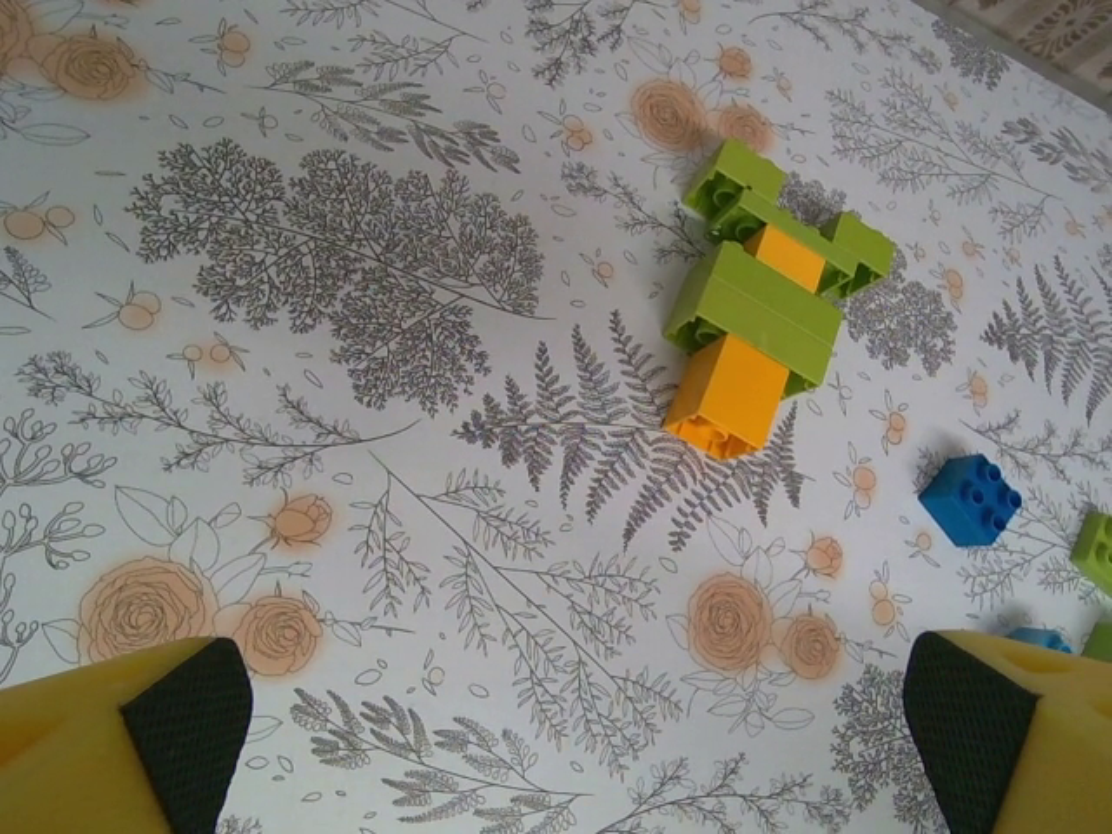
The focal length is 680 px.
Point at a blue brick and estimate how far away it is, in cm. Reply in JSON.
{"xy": [970, 503], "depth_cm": 30.6}
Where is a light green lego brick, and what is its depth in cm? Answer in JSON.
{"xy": [735, 169], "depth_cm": 29.6}
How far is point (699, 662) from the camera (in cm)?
27.4
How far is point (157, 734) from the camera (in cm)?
7.6
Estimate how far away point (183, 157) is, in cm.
25.5
